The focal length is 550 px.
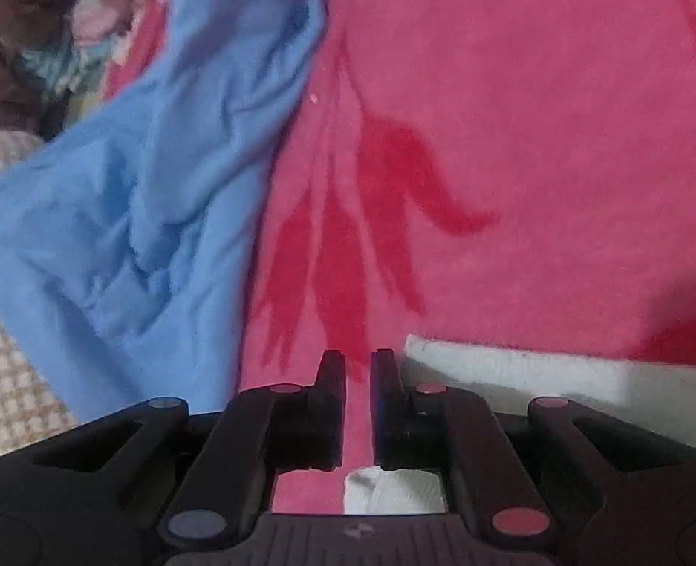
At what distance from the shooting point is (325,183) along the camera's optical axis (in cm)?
23.1

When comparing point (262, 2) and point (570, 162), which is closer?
point (570, 162)

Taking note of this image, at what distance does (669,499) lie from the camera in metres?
0.06

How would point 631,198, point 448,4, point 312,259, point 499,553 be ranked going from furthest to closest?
point 312,259 → point 448,4 → point 631,198 → point 499,553

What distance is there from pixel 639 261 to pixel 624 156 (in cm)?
2.7

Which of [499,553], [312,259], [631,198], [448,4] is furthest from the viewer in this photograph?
[312,259]

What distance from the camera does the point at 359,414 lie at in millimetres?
194

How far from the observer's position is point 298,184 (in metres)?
0.25

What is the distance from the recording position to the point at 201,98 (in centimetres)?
25.7

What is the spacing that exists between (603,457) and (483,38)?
0.453 ft

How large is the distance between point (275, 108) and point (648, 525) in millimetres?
242

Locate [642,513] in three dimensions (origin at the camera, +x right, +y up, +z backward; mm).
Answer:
(37, -30, -59)

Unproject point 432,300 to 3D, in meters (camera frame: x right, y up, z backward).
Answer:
(0.027, -0.006, -0.174)

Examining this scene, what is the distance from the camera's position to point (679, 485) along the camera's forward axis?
62mm

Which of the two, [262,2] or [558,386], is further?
[262,2]

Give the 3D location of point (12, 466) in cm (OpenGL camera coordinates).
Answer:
(-4.8, -2.7, -6.5)

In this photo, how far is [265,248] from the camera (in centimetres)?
27.0

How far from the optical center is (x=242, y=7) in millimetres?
244

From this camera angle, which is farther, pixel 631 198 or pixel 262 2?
pixel 262 2

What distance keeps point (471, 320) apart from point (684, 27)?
10.2 cm

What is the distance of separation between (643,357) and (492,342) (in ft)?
0.16

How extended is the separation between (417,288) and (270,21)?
160mm

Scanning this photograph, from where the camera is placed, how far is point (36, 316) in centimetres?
31.4
